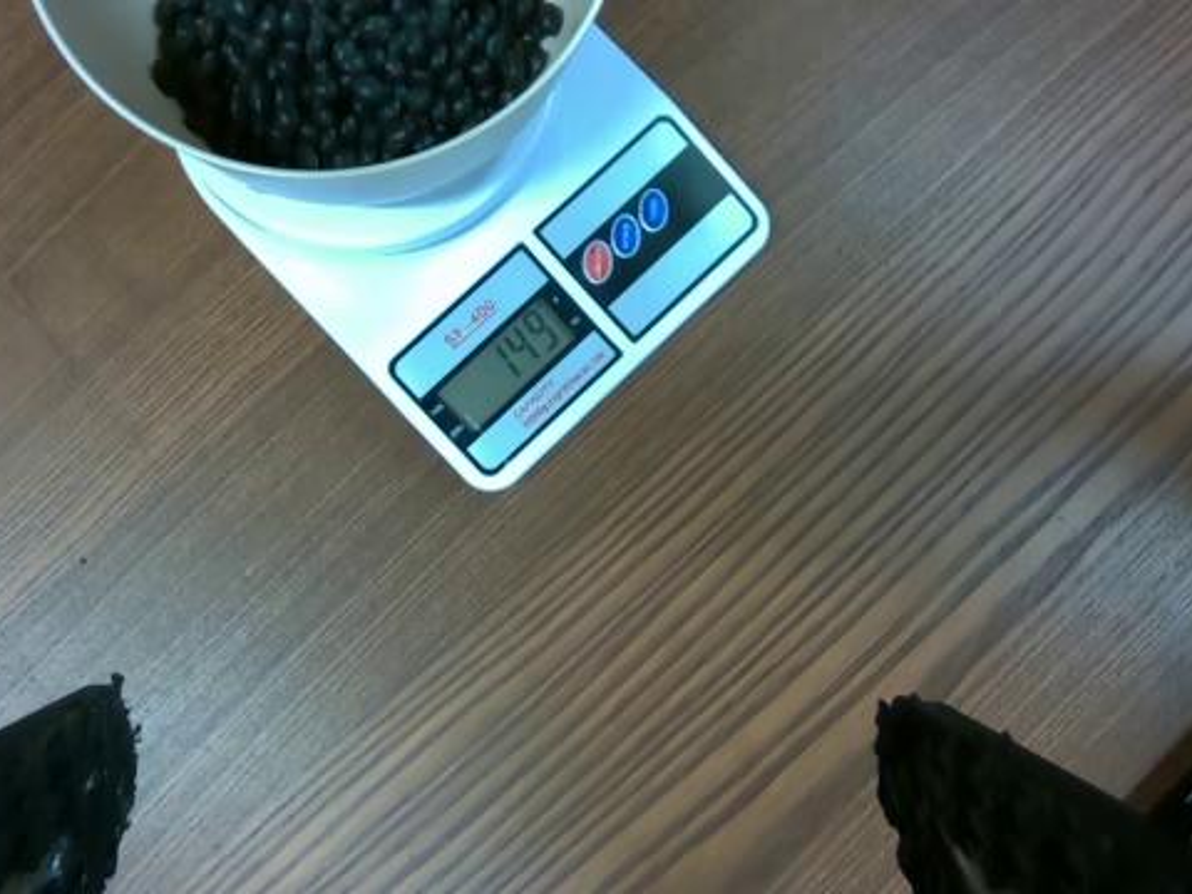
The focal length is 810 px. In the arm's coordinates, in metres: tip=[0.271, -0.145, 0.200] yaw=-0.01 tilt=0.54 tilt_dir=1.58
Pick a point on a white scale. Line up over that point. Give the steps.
White scale: at (500, 294)
Where the gripper would land: (528, 586)
Offset right in the image ~ -0.011 m
Offset up in the image ~ 0.107 m
Image right, in the arm's axes = (cos(yaw), sin(yaw)) = (cos(-0.01), sin(-0.01)) = (1.000, -0.010)
Image up, in the arm's axes = (-sin(yaw), cos(yaw)) = (0.010, 1.000)
Move = offset right * image right + offset up * image up = -0.011 * (1.000, -0.010) + 0.107 * (0.010, 1.000) = (-0.010, 0.107) m
New position = tip + move = (0.271, -0.145) + (-0.010, 0.107) = (0.261, -0.038) m
Length of the move = sqrt((-0.010)**2 + 0.107**2) = 0.107 m
Already lined up (within 0.02 m)? 0.107 >= 0.02, so no
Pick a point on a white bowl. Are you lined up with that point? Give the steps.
White bowl: at (112, 45)
Where the gripper would land: (528, 586)
Offset right in the image ~ -0.127 m
Offset up in the image ~ 0.166 m
Image right, in the arm's axes = (cos(yaw), sin(yaw)) = (cos(-0.01), sin(-0.01)) = (1.000, -0.010)
Image up, in the arm's axes = (-sin(yaw), cos(yaw)) = (0.010, 1.000)
Move = offset right * image right + offset up * image up = -0.127 * (1.000, -0.010) + 0.166 * (0.010, 1.000) = (-0.125, 0.167) m
New position = tip + move = (0.271, -0.145) + (-0.125, 0.167) = (0.146, 0.022) m
Length of the move = sqrt((-0.125)**2 + 0.167**2) = 0.209 m
Lined up (within 0.02 m)? 0.209 >= 0.02, so no
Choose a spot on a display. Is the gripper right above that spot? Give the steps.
Display: at (532, 338)
Where the gripper would land: (528, 586)
Offset right in the image ~ 0.001 m
Offset up in the image ~ 0.091 m
Image right, in the arm's axes = (cos(yaw), sin(yaw)) = (cos(-0.01), sin(-0.01)) = (1.000, -0.010)
Image up, in the arm's axes = (-sin(yaw), cos(yaw)) = (0.010, 1.000)
Move = offset right * image right + offset up * image up = 0.001 * (1.000, -0.010) + 0.091 * (0.010, 1.000) = (0.002, 0.091) m
New position = tip + move = (0.271, -0.145) + (0.002, 0.091) = (0.273, -0.054) m
Length of the move = sqrt(0.002**2 + 0.091**2) = 0.091 m
Lined up (within 0.02 m)? 0.091 >= 0.02, so no
